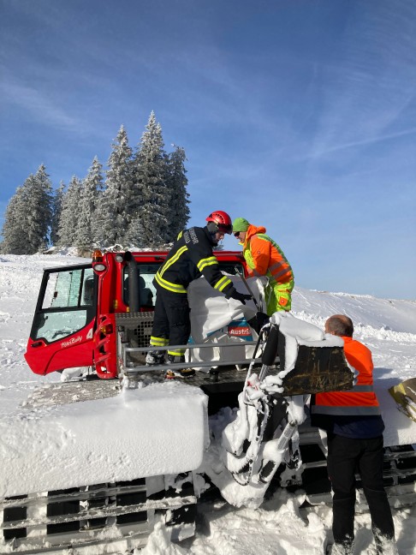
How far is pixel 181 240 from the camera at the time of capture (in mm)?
4145

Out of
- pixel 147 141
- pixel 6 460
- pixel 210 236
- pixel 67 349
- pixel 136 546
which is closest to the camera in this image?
pixel 6 460

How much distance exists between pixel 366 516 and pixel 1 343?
409 inches

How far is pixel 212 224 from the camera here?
4.05 meters

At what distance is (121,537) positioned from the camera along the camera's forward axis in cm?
260

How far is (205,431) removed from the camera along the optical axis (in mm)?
2488

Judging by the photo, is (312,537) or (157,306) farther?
(157,306)

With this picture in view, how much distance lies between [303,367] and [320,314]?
15918mm

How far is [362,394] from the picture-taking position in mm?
2773

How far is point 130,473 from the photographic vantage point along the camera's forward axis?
233 centimetres

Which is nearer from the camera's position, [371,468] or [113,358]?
[371,468]

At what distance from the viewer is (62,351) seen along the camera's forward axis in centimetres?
491

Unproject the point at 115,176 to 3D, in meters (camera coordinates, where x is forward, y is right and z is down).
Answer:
(35.44, -7.86, -8.52)

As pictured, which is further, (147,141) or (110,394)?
(147,141)

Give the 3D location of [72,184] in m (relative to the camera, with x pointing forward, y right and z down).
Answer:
(53.31, -17.28, -11.83)

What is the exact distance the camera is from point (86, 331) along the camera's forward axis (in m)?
4.86

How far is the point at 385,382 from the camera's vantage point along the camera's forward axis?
329 centimetres

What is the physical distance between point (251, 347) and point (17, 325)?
1167 centimetres

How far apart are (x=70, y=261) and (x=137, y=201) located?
10.9 meters

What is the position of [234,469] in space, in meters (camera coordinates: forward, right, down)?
(2.63, 0.16, 1.21)

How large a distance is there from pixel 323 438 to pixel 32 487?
6.21ft

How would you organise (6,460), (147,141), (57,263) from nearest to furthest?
(6,460) → (57,263) → (147,141)

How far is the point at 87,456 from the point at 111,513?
0.56 meters
